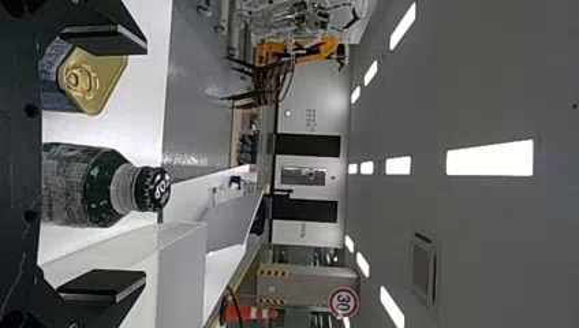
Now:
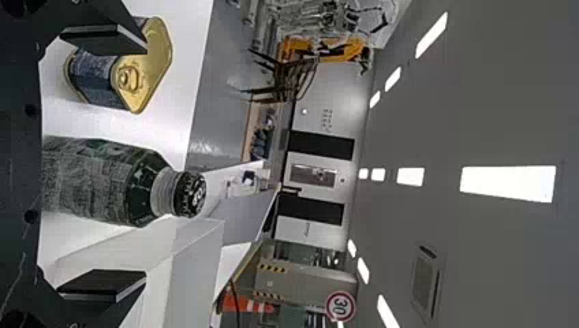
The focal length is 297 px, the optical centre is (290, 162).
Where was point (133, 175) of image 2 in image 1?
[89, 173]
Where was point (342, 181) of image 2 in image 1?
[332, 178]
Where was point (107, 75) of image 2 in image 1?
[54, 77]
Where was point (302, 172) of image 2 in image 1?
[292, 174]
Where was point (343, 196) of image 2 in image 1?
[335, 193]
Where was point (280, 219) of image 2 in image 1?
[275, 223]
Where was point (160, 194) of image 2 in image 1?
[120, 190]
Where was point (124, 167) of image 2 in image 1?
[80, 166]
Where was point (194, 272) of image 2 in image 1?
[181, 277]
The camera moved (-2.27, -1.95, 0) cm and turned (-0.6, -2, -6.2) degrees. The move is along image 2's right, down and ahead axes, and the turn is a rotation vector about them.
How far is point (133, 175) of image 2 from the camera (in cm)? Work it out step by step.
In image 1: (89, 173)
Lens distortion: small
With the camera's turn undone = (89, 173) rotated by (0.6, 2, 6.2) degrees = (104, 149)
Disparity in x = 104 - 133 = -29 px
Pixels from centre = 104 - 290 = -186 px
Depth = (focal length * move right - pixels from centre * move ahead) / disparity = (297 * (-2.27) - (-186) * 0) / (-29) = (-674.19 - 0) / (-29) = -674.19 / (-29) = 23.2 cm
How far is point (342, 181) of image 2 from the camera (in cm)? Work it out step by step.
In image 1: (332, 178)
Lens distortion: small
With the camera's turn undone = (332, 178) rotated by (0.6, 2, 6.2) degrees = (341, 180)
Disparity in x = 341 - 342 = -1 px, too small to triangulate
Estimated depth: about 759.1 cm
